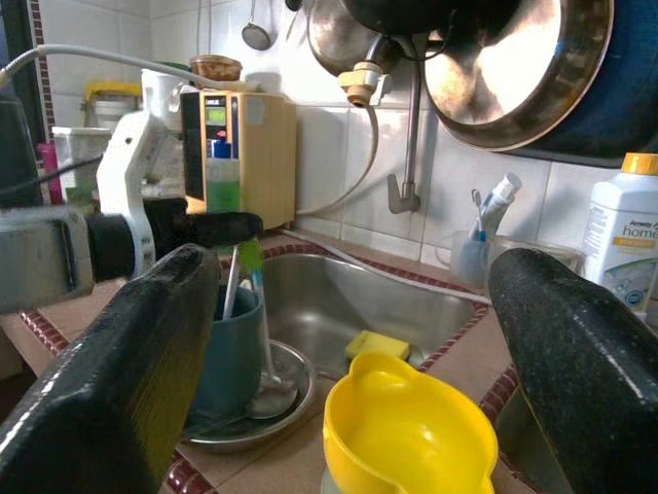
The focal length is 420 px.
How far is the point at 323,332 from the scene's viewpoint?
80.8 centimetres

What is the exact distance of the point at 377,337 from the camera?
2.443ft

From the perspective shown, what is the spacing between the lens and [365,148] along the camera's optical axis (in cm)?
82.1

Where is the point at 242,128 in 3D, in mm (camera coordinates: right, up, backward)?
(-162, 213, -774)

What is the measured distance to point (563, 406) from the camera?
69 mm

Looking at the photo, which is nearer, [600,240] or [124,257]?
[124,257]

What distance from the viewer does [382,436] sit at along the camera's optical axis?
0.302 metres

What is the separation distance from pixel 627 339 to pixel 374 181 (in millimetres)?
773

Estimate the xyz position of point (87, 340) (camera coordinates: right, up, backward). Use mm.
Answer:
(-36, -15, -61)

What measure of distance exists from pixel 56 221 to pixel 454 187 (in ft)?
2.020

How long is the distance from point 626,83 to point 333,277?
537 mm

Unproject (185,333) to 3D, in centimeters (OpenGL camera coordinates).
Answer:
(-2.7, -1.7, -7.7)

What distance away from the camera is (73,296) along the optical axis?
24.1 cm

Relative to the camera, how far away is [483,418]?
273mm

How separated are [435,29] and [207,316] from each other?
0.589m

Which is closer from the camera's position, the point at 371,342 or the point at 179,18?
the point at 371,342

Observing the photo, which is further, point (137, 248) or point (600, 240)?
point (600, 240)

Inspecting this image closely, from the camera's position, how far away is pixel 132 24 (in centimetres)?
121.2

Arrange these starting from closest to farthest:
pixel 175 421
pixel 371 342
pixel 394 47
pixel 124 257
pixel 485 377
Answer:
pixel 175 421 → pixel 124 257 → pixel 485 377 → pixel 394 47 → pixel 371 342

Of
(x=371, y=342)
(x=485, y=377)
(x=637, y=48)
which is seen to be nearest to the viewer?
(x=485, y=377)

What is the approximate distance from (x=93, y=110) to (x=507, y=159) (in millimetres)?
1066

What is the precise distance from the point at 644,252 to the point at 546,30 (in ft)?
0.959

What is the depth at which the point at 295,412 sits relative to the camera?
1.058 feet
